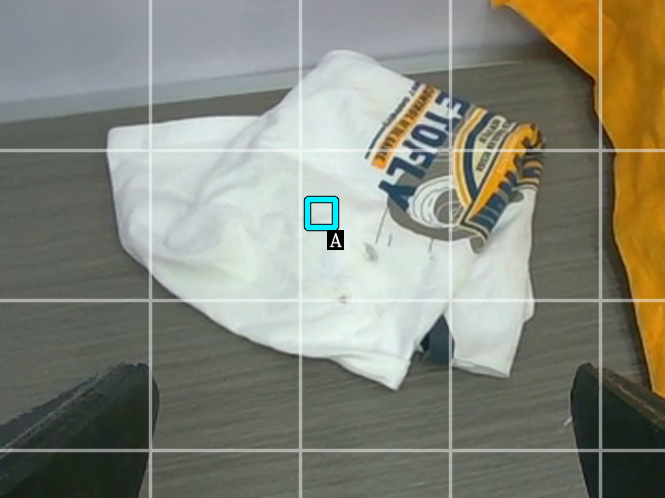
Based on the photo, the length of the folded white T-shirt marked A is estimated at 347 millimetres.
